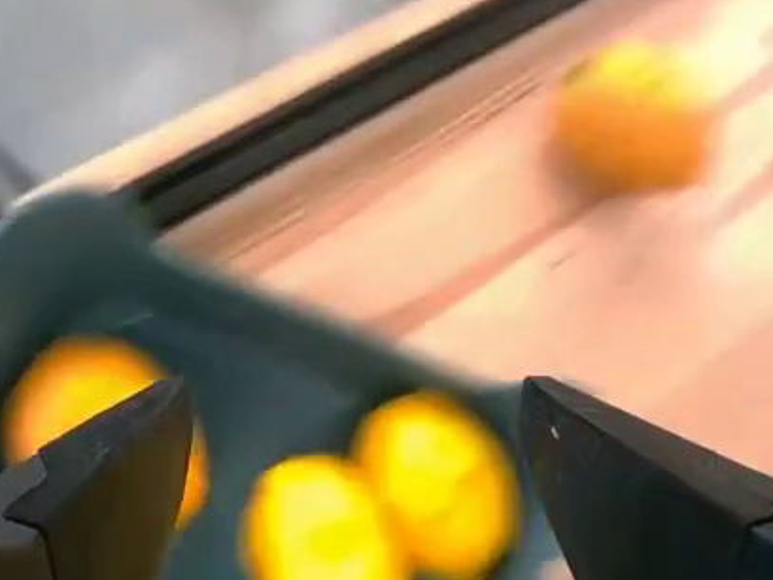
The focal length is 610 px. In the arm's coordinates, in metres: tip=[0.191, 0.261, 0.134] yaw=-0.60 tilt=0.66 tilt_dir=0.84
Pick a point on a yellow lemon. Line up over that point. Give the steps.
Yellow lemon: pixel (634, 119)
Spot straight below the gripper: (300, 455)
Gap right in the image ≈ 0.140 m
Gap up in the image ≈ 0.138 m
Image right, in the arm's axes = (cos(yaw), sin(yaw)) = (cos(-0.60), sin(-0.60)) = (0.825, -0.565)
Image up, in the arm's axes = (-sin(yaw), cos(yaw)) = (0.565, 0.825)
Move = gap right * image right + gap up * image up = 0.140 * (0.825, -0.565) + 0.138 * (0.565, 0.825) = (0.193, 0.035) m
Goal = tip + move = (0.191, 0.261) + (0.193, 0.035) = (0.384, 0.296) m
Distance to move = sqrt(0.193^2 + 0.035^2) = 0.196 m
Lined up before the move (within 0.02 m)? 0.196 >= 0.02, so no
